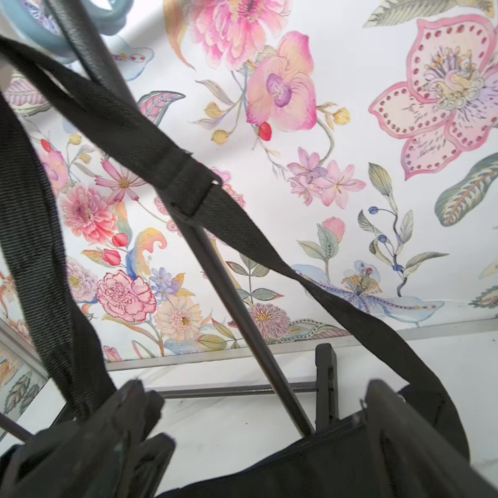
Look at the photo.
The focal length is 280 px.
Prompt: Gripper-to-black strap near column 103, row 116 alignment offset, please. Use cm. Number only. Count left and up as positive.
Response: (7.4, 7.7)

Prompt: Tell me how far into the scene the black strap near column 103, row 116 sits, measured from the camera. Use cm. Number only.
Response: 13.6

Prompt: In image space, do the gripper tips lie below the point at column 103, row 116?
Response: yes

